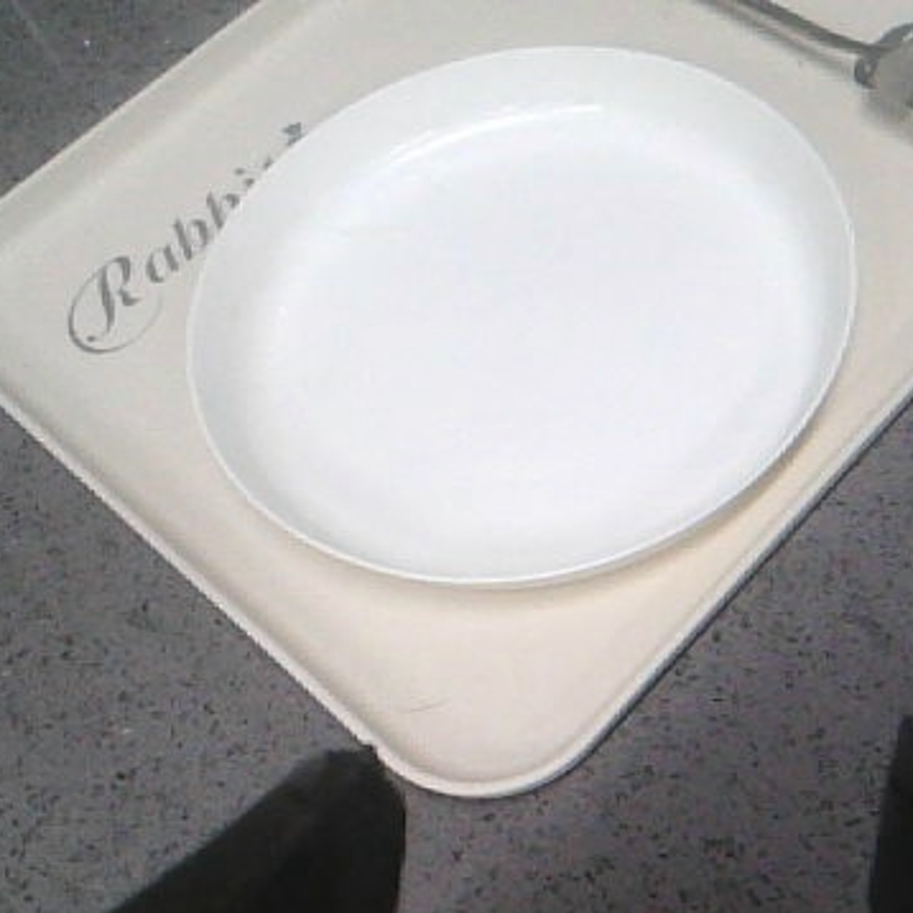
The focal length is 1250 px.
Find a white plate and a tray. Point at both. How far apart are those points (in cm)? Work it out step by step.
White plate: at (529, 307), depth ~ 36.2 cm
Tray: at (54, 299), depth ~ 38.9 cm
Difference in the image plane ~ 14.9 cm
Depth difference = 38.9 - 36.2 = 2.7 cm
Total distance = sqrt(difference in the image plane**2 + depth difference**2) = sqrt(14.9**2 + 2.7**2) = 15.1 cm
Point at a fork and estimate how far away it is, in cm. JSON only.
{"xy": [909, 75], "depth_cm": 38.0}
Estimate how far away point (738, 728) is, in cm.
29.8
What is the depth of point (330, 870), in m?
0.10
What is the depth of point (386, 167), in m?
0.39
